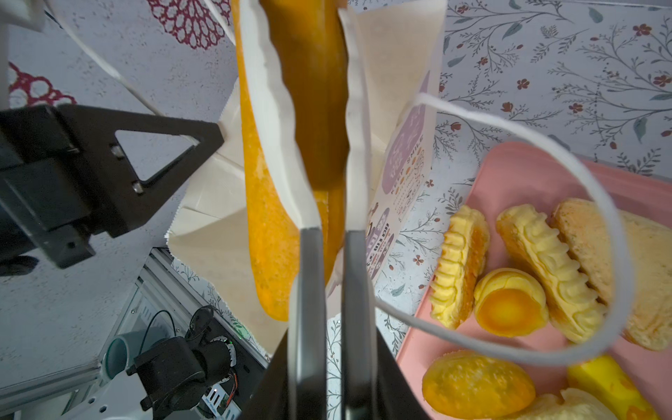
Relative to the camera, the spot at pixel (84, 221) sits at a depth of 12.4 cm.
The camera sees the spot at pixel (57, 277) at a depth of 44.0 cm.
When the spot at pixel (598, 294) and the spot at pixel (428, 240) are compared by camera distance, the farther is the spot at pixel (428, 240).
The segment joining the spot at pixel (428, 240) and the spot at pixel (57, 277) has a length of 67.3 cm.
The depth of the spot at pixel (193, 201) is 18.7 cm.
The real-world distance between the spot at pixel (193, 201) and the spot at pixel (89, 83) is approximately 38.9 cm.
